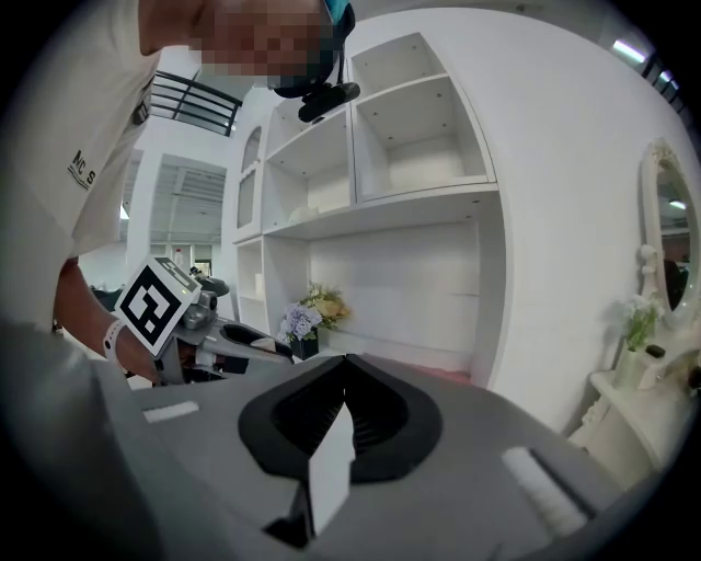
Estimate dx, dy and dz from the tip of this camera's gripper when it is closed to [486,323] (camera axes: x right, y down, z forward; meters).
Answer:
(0.338, 0.058, 0.218)

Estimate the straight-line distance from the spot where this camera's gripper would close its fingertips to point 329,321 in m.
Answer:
0.575

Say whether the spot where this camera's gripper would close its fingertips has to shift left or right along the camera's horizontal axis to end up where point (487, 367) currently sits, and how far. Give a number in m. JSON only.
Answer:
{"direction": "right", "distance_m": 0.297}

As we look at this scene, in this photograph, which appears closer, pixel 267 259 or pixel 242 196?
pixel 267 259

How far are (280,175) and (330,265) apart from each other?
0.455m

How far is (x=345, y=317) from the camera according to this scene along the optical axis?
68.2 cm

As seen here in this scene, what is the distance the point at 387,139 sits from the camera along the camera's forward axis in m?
0.478

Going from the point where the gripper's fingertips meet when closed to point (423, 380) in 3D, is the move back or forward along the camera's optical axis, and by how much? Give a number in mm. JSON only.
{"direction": "back", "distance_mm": 37}

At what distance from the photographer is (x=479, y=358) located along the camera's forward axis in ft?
1.142

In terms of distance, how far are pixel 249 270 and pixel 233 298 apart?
74.9 centimetres

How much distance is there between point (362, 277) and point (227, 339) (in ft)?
1.780

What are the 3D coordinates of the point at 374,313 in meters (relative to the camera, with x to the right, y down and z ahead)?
(0.094, 0.141, 0.633)

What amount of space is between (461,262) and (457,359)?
1.066ft

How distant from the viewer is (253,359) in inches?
5.50

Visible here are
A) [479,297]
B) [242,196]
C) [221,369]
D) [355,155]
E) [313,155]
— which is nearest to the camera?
[221,369]

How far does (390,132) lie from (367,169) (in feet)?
0.775

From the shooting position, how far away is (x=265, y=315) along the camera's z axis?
605 millimetres

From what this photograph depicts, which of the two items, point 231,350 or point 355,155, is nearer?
point 231,350

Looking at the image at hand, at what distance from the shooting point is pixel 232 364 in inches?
5.19

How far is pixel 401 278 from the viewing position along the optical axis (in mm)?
570

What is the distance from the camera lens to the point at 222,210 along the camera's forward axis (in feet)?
4.748

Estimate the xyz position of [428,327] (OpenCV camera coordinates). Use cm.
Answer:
(27.2, 17.0, 52.5)

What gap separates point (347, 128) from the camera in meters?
0.350

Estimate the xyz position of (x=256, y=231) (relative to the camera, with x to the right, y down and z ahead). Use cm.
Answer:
(-36.1, -18.0, 57.9)

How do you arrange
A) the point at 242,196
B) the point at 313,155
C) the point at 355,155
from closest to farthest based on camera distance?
the point at 355,155
the point at 313,155
the point at 242,196

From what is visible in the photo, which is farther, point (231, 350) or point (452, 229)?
point (452, 229)

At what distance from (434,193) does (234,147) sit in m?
2.191
